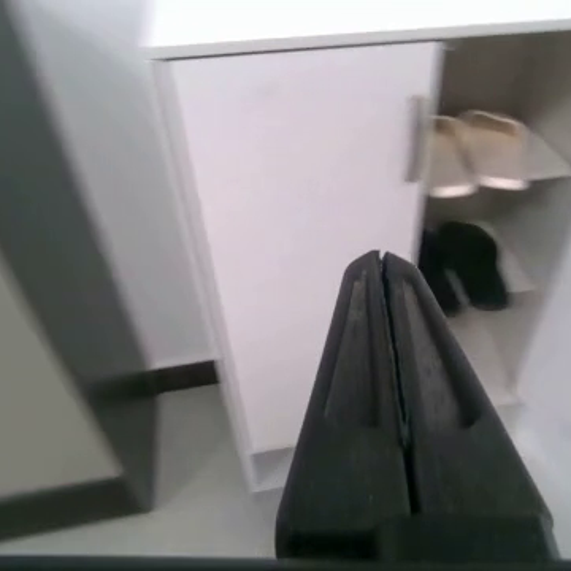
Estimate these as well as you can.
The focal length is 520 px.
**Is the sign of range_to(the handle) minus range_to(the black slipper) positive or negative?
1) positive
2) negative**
2) negative

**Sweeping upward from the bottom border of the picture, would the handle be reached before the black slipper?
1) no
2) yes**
1) no

